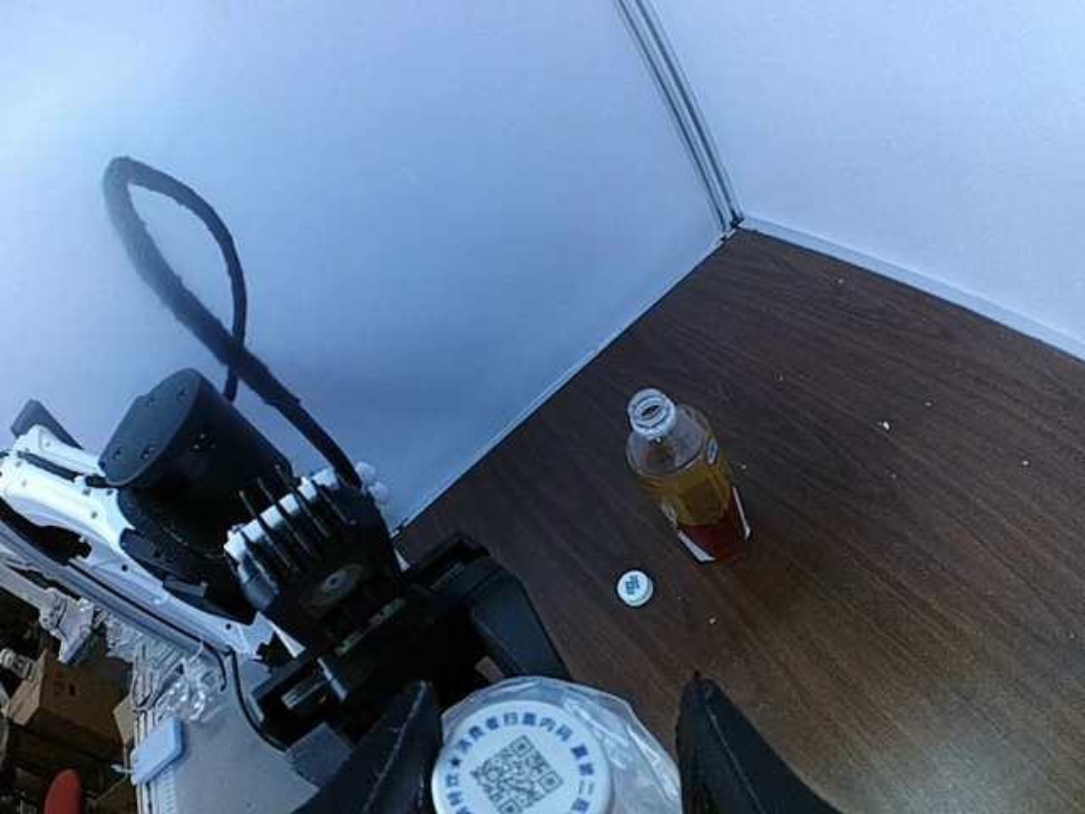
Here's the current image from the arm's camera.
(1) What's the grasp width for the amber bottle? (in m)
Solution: 0.062 meters or so.
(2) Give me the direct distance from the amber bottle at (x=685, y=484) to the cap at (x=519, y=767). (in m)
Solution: Roughly 0.333 meters in a straight line.
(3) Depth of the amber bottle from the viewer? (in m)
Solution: The amber bottle sits about 0.395 meters away.
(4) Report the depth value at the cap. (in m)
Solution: It's roughly 0.078 meters from the lens.
